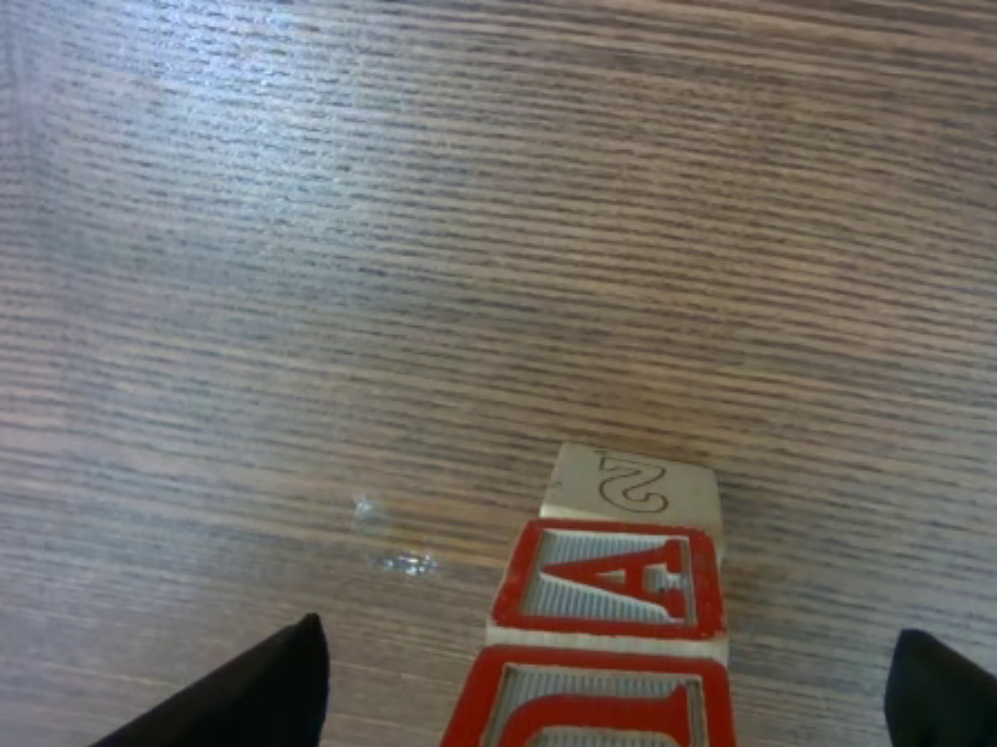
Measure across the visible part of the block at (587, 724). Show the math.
True span ≈ 3.0 cm
Edges: (449, 724), (730, 724)
Apparent span = 730 - 449 = 281 px
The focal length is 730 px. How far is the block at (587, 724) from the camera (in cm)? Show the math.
Depth = focal length · true span / apparent span = 730 · 3.0 / 281 = 7.8 cm
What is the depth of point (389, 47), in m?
0.124
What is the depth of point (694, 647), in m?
0.088
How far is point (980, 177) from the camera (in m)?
0.124
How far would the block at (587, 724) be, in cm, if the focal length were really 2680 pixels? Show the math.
Depth = focal length · true span / apparent span = 2680 · 3.0 / 281 = 28.6 cm
